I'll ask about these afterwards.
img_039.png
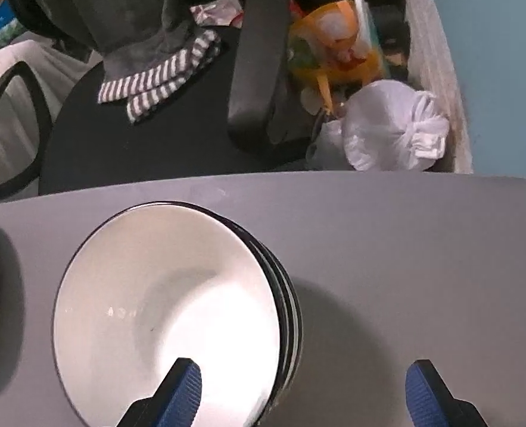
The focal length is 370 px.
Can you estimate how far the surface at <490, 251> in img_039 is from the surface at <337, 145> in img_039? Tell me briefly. 49.5cm or so.
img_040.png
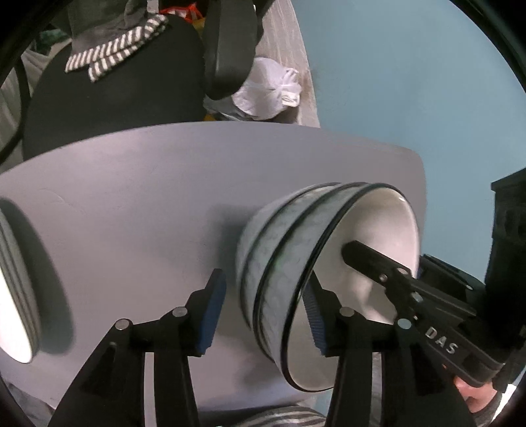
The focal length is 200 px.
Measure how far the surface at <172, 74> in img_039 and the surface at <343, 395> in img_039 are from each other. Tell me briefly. Approximately 52.8cm.
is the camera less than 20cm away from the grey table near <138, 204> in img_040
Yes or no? yes
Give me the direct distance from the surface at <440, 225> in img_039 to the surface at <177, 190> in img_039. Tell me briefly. Just about 17.1cm.
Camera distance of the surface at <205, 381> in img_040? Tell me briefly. Roughly 15.8cm.
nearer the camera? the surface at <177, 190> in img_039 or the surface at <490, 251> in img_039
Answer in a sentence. The nearer one is the surface at <490, 251> in img_039.
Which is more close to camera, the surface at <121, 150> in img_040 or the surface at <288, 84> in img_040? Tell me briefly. the surface at <121, 150> in img_040
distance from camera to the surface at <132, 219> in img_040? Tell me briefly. 11.9cm, roughly.
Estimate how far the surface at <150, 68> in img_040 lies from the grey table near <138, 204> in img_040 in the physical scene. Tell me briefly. Best guess: 32.5cm.
